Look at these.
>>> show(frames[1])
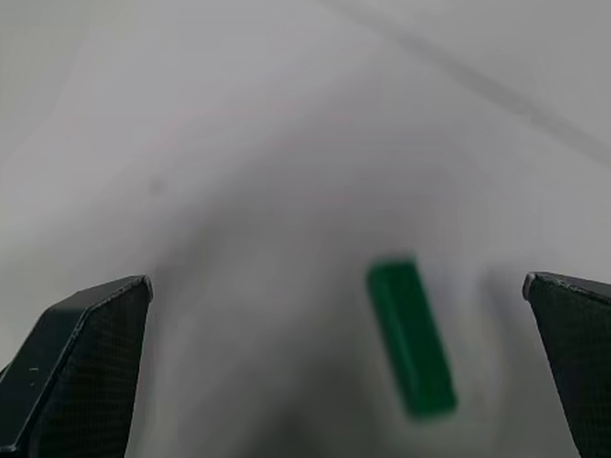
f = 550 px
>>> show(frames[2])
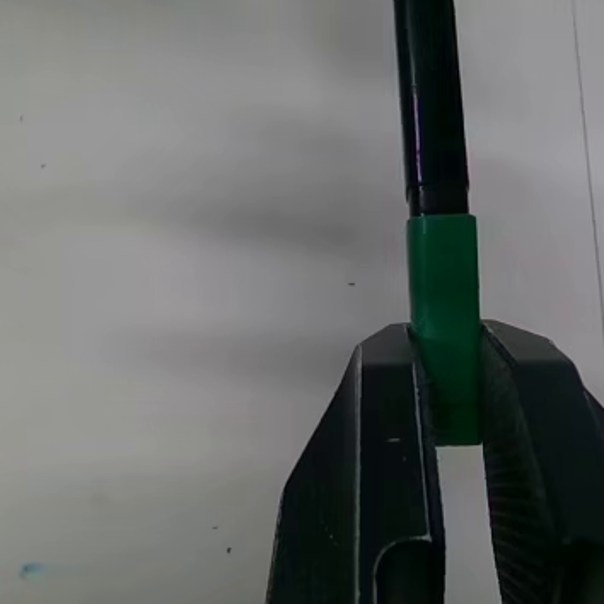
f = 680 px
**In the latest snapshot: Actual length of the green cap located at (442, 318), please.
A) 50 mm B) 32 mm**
B)

